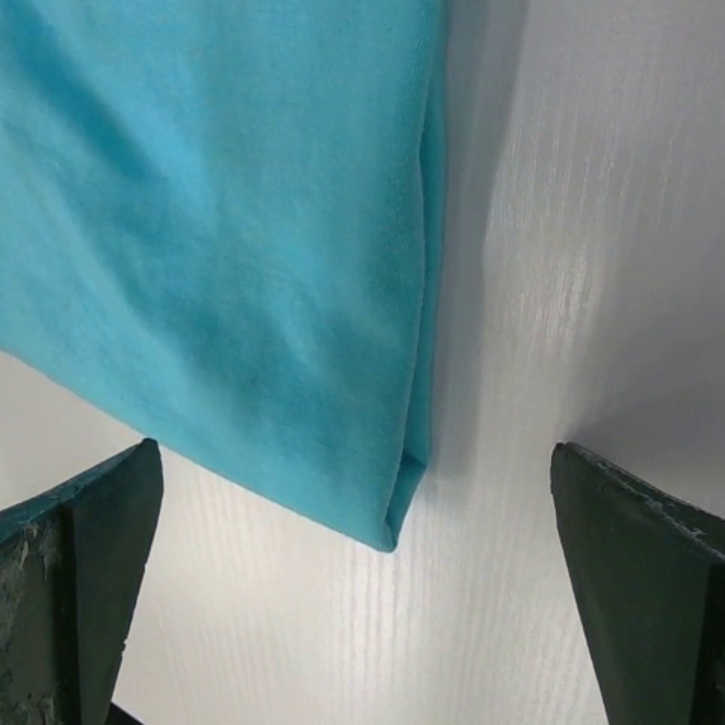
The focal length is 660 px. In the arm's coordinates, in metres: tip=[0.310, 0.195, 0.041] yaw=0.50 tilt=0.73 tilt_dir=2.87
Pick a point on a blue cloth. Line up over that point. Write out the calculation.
Blue cloth: pixel (162, 159)
Where the gripper would land: (380, 438)
Offset right in the picture ≈ -0.070 m
Offset up in the picture ≈ 0.061 m
Picture right, in the arm's axes = (cos(yaw), sin(yaw)) = (cos(0.50), sin(0.50)) = (0.878, 0.479)
Picture up, in the arm's axes = (-sin(yaw), cos(yaw)) = (-0.479, 0.878)
Move = offset right * picture right + offset up * picture up = -0.070 * (0.878, 0.479) + 0.061 * (-0.479, 0.878) = (-0.091, 0.020) m
Target = tip + move = (0.310, 0.195) + (-0.091, 0.020) = (0.219, 0.215) m
Distance to move = sqrt((-0.091)^2 + 0.020^2) = 0.093 m
Lined up before the move (within 0.02 m)? 0.093 >= 0.02, so no
